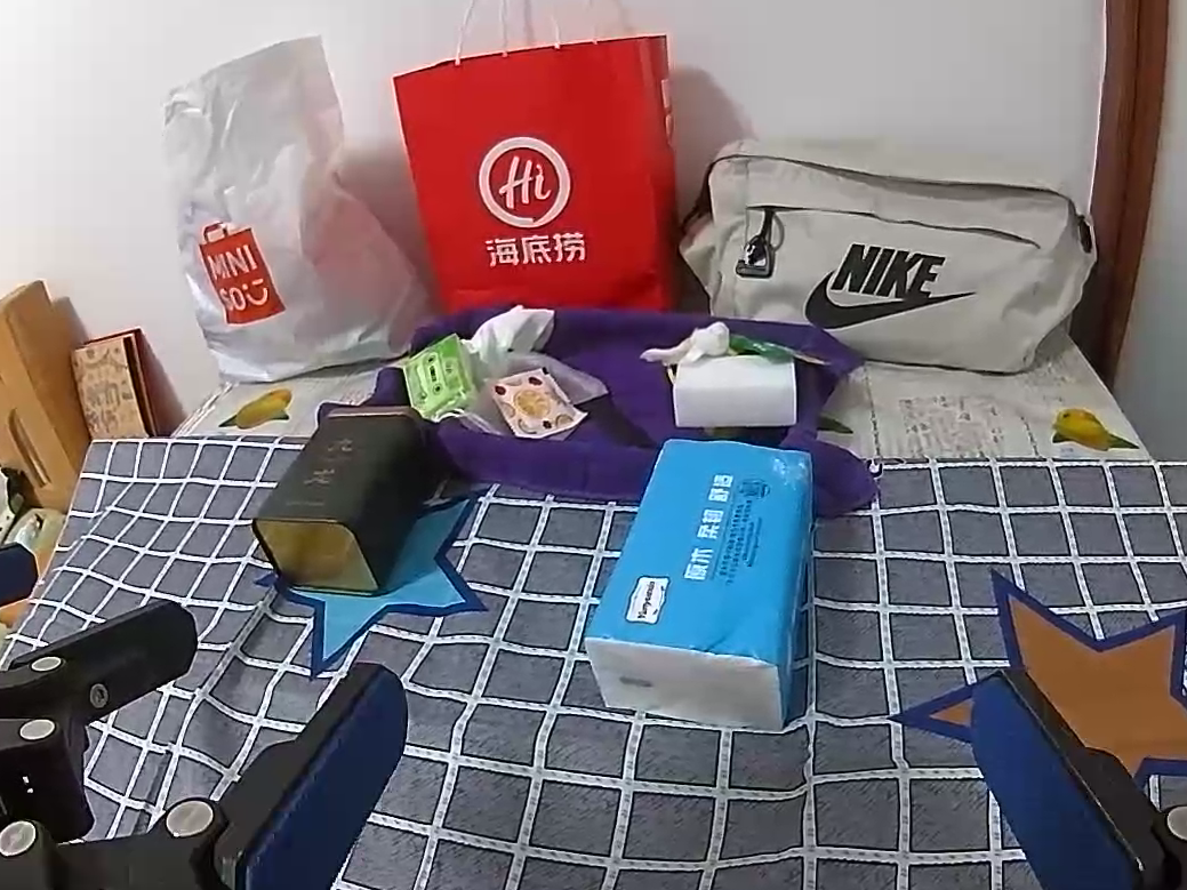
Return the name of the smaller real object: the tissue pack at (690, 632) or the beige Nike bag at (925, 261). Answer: tissue pack
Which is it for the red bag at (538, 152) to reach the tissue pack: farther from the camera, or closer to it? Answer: closer
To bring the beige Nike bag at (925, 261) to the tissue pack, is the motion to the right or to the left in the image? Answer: left
